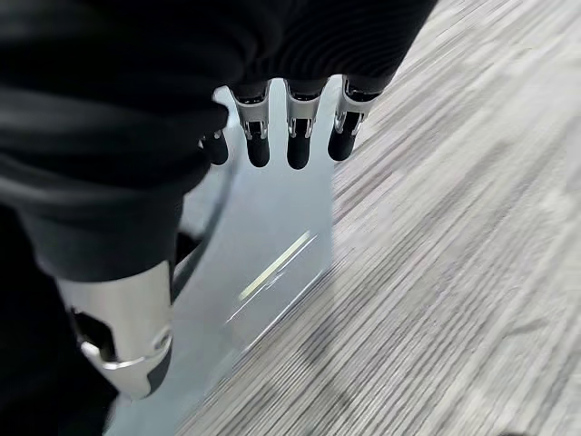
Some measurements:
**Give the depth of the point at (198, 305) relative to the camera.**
25 centimetres

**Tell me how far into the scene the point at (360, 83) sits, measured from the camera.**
10 centimetres

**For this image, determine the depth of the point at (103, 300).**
7 centimetres

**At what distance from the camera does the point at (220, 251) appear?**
23 centimetres

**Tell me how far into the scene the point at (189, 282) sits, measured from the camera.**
23 centimetres

